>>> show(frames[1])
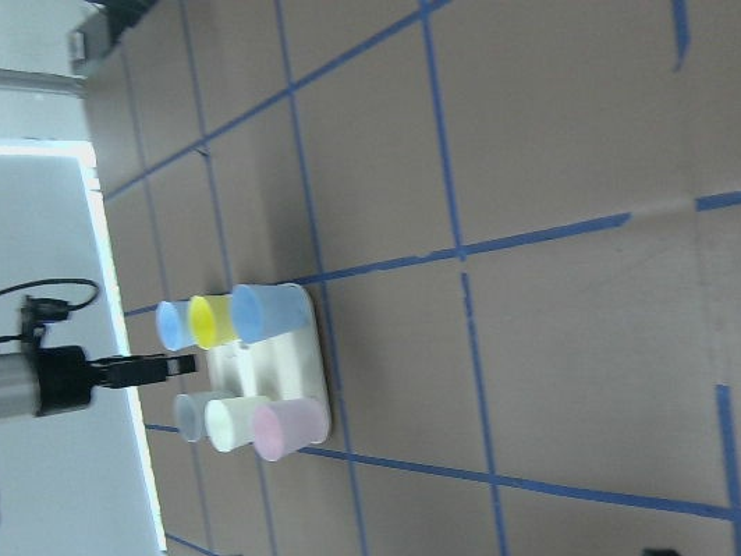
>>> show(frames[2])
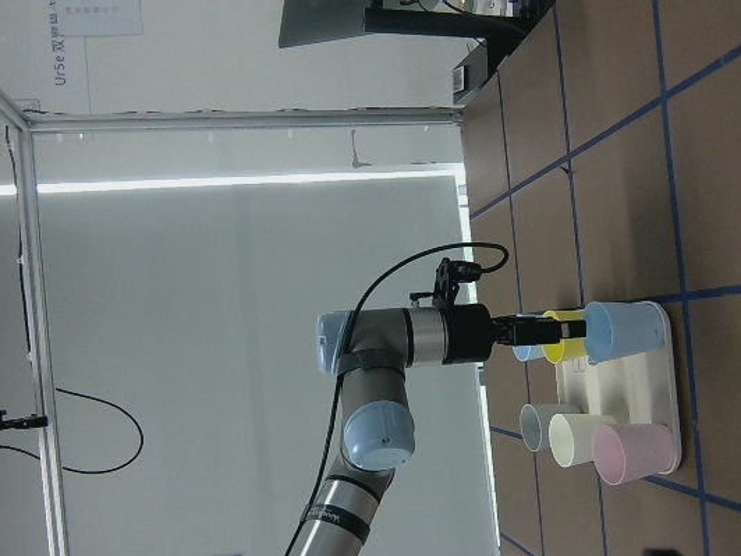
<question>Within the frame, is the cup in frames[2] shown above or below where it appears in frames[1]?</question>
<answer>below</answer>
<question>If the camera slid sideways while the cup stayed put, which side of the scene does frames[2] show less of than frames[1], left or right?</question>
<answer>right</answer>
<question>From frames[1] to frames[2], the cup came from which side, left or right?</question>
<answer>left</answer>
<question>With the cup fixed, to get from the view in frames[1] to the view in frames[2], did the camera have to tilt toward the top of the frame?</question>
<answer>yes</answer>
